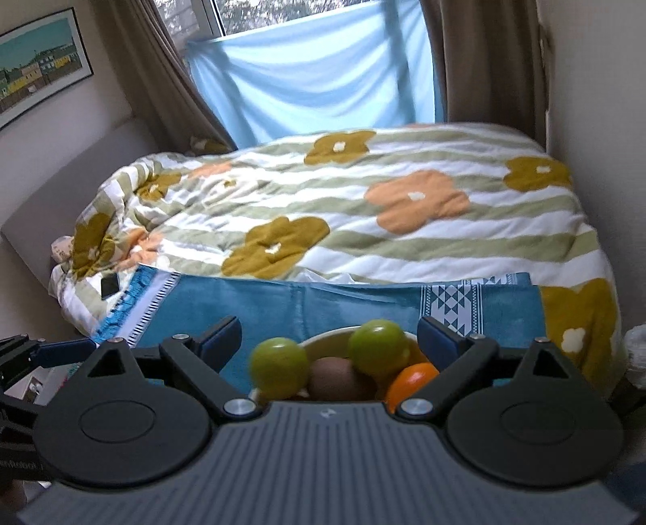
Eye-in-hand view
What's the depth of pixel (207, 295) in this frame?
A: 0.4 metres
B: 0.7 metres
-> A
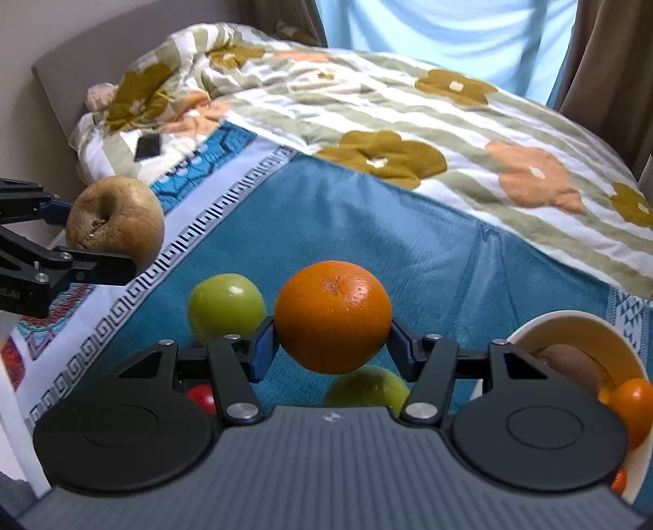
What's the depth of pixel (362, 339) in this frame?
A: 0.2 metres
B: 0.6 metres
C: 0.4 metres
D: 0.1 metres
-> D
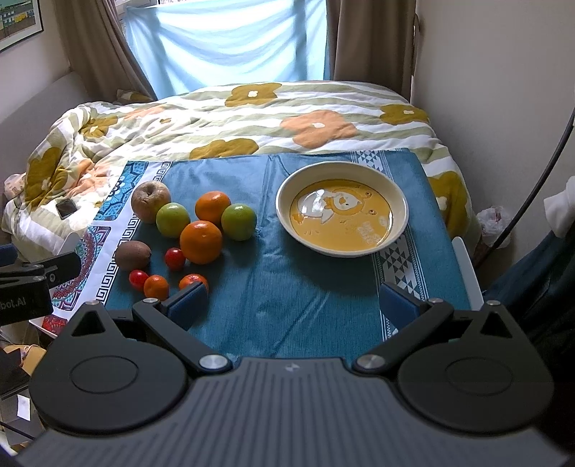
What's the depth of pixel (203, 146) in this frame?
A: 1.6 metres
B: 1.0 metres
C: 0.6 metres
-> B
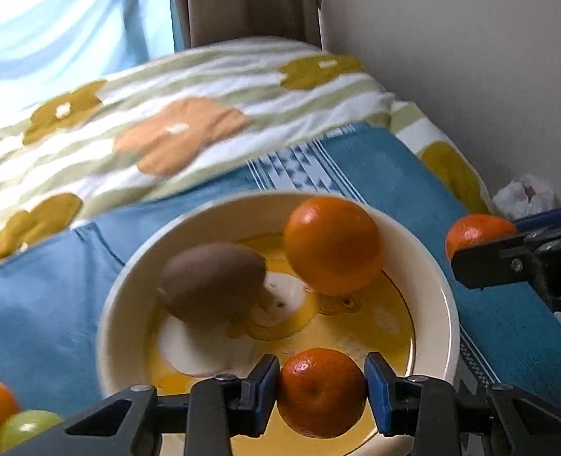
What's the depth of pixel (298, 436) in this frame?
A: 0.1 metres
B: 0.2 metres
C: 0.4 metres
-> B
